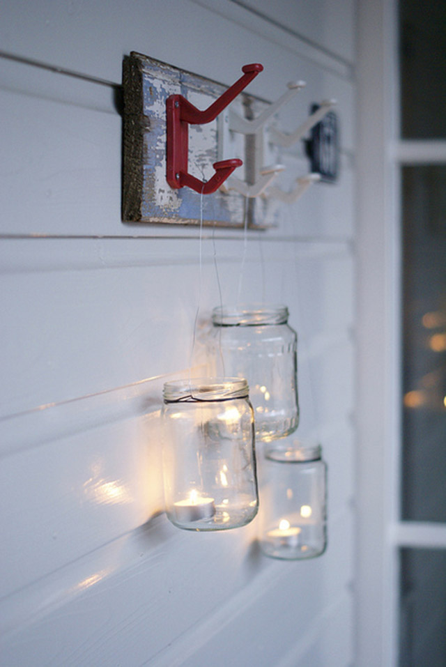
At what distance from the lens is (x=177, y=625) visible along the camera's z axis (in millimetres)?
954

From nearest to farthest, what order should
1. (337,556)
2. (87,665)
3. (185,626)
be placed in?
1. (87,665)
2. (185,626)
3. (337,556)

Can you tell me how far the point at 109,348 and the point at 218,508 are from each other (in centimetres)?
24

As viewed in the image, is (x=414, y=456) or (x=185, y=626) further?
(x=414, y=456)

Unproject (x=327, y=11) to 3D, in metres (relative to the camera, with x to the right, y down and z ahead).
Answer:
(0.22, -0.67, 1.47)

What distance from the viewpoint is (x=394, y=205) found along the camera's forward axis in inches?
67.2

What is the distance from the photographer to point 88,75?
76 cm

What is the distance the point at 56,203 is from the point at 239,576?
67cm

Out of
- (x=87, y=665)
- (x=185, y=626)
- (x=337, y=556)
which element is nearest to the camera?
(x=87, y=665)

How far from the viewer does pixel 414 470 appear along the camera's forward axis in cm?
174

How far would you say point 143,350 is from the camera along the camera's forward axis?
2.90ft

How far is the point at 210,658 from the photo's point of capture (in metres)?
1.04

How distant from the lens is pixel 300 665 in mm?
1372

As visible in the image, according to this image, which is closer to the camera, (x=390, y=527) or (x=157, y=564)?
(x=157, y=564)

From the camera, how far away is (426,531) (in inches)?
68.3

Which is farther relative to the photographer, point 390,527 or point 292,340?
point 390,527

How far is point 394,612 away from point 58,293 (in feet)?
4.47

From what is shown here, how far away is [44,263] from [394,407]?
1.21 metres

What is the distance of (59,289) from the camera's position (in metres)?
0.74

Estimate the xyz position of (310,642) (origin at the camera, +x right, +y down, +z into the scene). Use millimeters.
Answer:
(175, 617, 1412)

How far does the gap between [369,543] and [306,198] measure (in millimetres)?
842

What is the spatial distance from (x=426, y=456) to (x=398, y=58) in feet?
3.15

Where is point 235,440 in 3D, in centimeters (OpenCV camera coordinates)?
(2, 13, 88)
